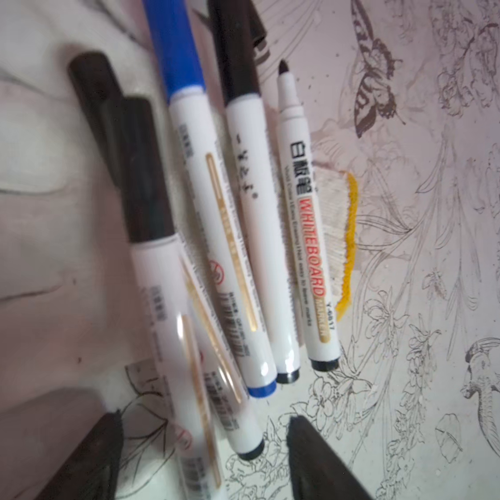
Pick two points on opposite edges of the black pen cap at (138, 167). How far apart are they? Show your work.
Actual size ~ 1.4 cm
Opposite edges: (113, 173), (162, 163)
Size in the image = sqrt((162 - 113)**2 + (173 - 163)**2) = 50 px
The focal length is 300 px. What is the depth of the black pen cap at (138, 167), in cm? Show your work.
Depth = focal length * actual size / size in the image = 300 * 1.4 / 50 = 8.4 cm
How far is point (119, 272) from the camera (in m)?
0.098
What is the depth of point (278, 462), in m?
0.138
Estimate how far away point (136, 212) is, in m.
0.084
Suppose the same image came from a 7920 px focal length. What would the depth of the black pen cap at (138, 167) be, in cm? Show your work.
Depth = focal length * actual size / size in the image = 7920 * 1.4 / 50 = 221.8 cm
